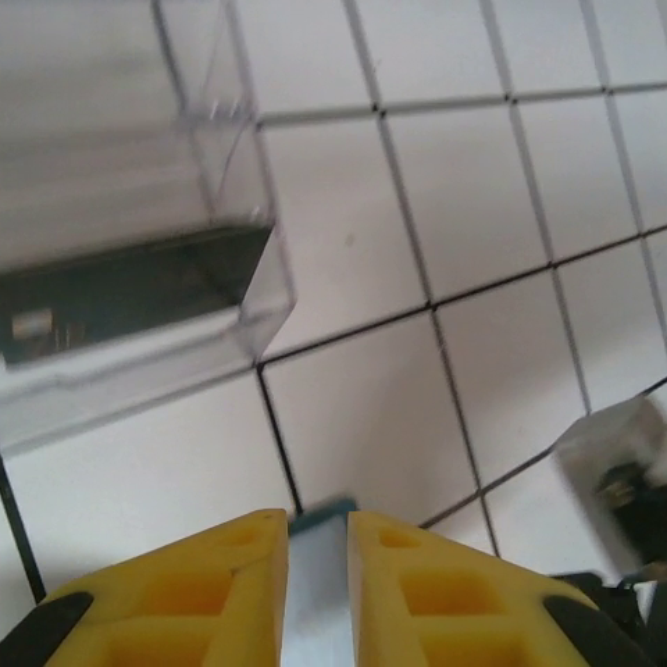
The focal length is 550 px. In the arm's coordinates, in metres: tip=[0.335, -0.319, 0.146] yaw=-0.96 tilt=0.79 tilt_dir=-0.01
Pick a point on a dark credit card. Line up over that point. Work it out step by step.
Dark credit card: pixel (120, 298)
Where the gripper would land: (142, 474)
Gap right in the image ≈ -0.018 m
Gap up in the image ≈ 0.058 m
Image right, in the arm's axes = (cos(yaw), sin(yaw)) = (cos(-0.96), sin(-0.96)) = (0.574, -0.819)
Image up, in the arm's axes = (-sin(yaw), cos(yaw)) = (0.819, 0.574)
Move = gap right × image right + gap up × image up = -0.018 × (0.574, -0.819) + 0.058 × (0.819, 0.574) = (0.037, 0.048) m
Target = tip + move = (0.335, -0.319) + (0.037, 0.048) = (0.372, -0.271) m
Length of the move = √(0.037² + 0.048²) = 0.061 m
Lined up before moving (within 0.02 m)? 0.061 ≥ 0.02, so no
